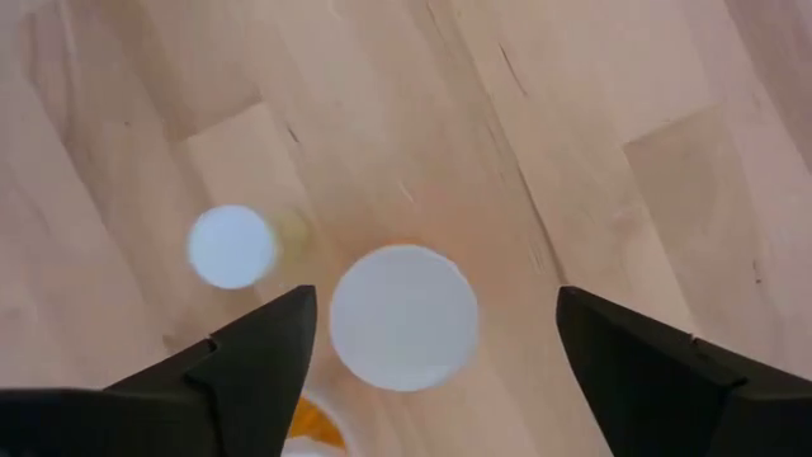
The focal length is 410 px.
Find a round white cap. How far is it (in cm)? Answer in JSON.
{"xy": [404, 298], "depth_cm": 12.4}
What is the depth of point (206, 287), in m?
0.19
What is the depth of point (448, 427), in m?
0.20
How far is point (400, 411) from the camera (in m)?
0.20
